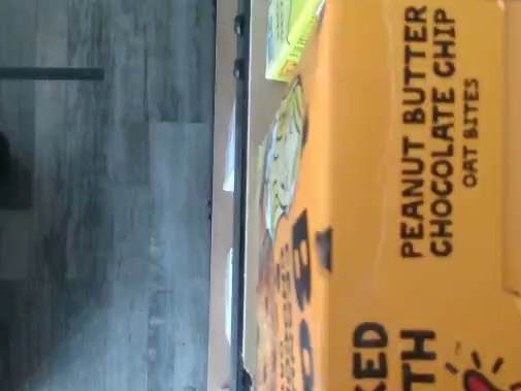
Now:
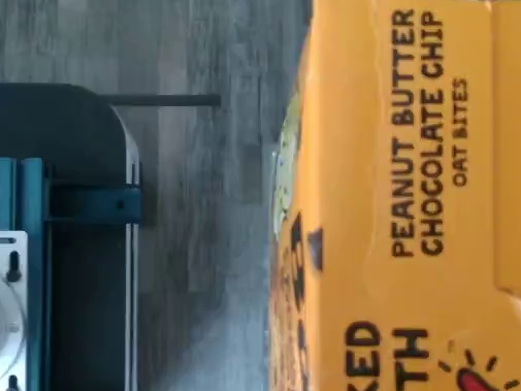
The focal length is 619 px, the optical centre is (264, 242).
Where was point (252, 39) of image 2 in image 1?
[138, 10]
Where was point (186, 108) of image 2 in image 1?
[65, 83]
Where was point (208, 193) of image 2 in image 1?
[90, 173]
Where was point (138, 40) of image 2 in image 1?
[14, 9]
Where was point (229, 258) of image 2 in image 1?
[112, 243]
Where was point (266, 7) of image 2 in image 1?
out of view
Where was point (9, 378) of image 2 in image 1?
out of view
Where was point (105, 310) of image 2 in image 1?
out of view
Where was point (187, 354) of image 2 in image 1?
[64, 345]
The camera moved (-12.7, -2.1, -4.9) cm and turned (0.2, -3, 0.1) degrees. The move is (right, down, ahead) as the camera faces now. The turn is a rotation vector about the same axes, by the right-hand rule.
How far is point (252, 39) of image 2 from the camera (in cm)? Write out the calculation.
Same point in image 1: (138, 10)
Lens distortion: small
Corrected for the turn = (138, 10) rotated by (-0.2, 3, -0.1) degrees = (171, 15)
Parallax in x = 171 - 252 = -81 px
Pixels from centre = 171 - 264 = -93 px
Depth = (focal length * move right - pixels from centre * move ahead) / parallax = (619 * (-12.7) - (-93) * (-4.9)) / (-81) = (-7861.3 - 455.7) / (-81) = -8317 / (-81) = 102.7 cm
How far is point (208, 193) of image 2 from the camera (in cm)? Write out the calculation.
Same point in image 1: (90, 173)
Lens distortion: small
Corrected for the turn = (90, 173) rotated by (-0.2, 3, -0.1) degrees = (124, 176)
Parallax in x = 124 - 208 = -84 px
Pixels from centre = 124 - 264 = -140 px
Depth = (focal length * move right - pixels from centre * move ahead) / parallax = (619 * (-12.7) - (-140) * (-4.9)) / (-84) = (-7861.3 - 686) / (-84) = -8547.3 / (-84) = 101.8 cm
